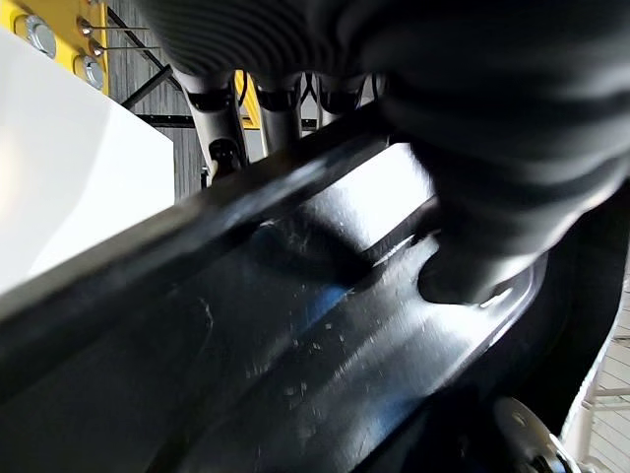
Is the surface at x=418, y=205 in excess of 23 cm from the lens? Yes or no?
No
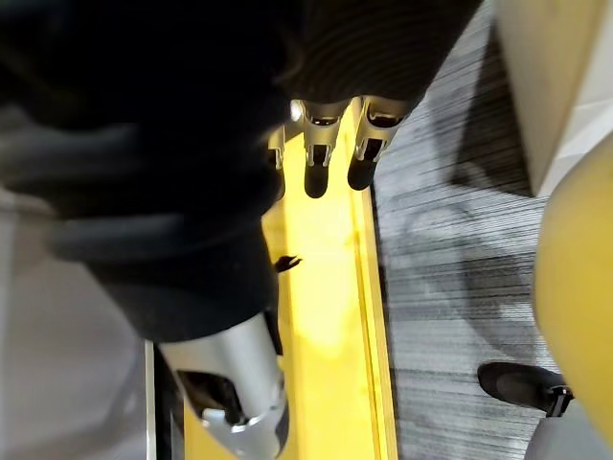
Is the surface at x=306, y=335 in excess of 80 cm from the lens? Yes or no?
No
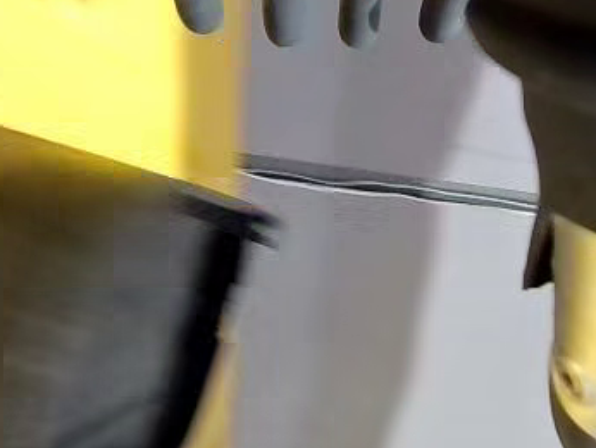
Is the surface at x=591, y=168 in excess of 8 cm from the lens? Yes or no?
No
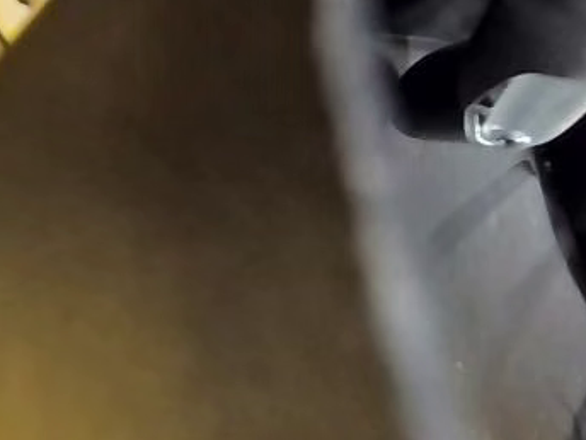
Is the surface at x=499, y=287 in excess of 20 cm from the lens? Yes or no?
No
